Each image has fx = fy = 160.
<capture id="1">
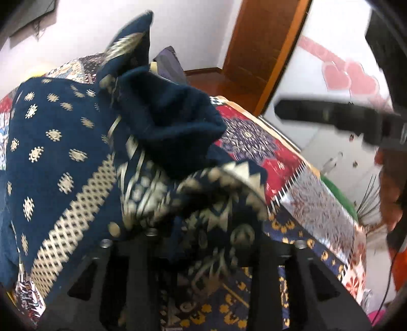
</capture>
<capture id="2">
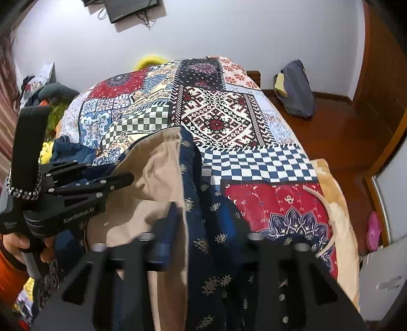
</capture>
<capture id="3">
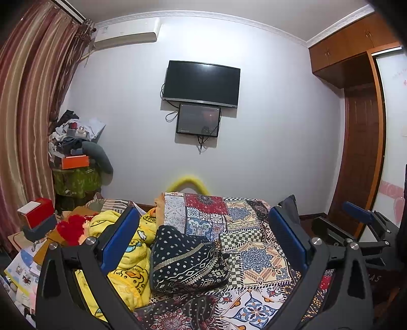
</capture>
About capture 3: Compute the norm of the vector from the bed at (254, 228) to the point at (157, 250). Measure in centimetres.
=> 45.5
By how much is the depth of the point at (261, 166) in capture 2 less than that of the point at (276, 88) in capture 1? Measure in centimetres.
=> 72.7
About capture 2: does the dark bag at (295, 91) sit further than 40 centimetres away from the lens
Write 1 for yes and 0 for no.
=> 1
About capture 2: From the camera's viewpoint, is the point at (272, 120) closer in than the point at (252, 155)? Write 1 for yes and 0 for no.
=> 0
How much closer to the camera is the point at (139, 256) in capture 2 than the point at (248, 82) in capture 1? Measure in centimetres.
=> 160.6
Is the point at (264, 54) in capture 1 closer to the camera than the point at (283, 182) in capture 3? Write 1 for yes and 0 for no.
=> 1
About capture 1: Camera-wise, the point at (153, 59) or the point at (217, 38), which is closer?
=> point at (153, 59)
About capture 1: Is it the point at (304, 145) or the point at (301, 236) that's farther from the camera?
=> point at (304, 145)
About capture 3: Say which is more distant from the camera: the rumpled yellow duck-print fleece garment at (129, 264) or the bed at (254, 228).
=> bed
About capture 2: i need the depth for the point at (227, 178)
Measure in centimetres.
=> 21.7
